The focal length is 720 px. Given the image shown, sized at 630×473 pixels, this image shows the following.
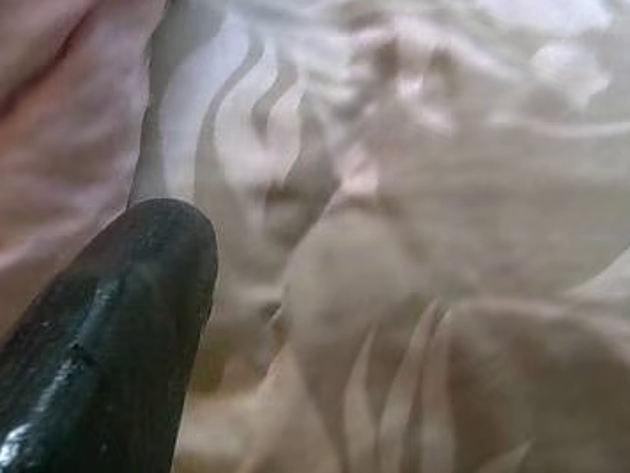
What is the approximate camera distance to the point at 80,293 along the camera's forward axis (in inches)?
2.96

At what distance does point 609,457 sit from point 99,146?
6.92 inches

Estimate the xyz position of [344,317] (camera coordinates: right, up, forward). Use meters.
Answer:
(0.009, -0.025, 0.223)

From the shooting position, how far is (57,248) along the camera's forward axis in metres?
0.204

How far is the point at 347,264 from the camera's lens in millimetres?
228

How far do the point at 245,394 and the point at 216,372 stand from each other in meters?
0.011

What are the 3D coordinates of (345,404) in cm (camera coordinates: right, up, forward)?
(0.9, -5.1, 22.0)

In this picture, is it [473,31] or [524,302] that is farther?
[473,31]

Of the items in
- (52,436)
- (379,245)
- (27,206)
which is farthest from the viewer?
(379,245)

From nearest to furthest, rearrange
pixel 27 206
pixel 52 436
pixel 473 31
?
pixel 52 436, pixel 27 206, pixel 473 31

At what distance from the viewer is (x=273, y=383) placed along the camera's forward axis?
0.223 meters

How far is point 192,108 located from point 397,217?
79mm

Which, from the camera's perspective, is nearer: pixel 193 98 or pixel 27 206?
pixel 27 206

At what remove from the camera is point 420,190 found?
0.765 ft

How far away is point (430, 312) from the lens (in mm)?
218

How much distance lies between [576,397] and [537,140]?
0.281 ft

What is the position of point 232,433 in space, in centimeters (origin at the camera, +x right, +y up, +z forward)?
(-2.5, -6.0, 22.4)

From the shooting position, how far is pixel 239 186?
236 mm

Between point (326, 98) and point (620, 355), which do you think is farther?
point (326, 98)

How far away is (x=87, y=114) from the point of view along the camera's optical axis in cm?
20.6

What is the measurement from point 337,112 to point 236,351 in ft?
0.289

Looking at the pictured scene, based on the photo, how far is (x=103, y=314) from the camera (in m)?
0.072
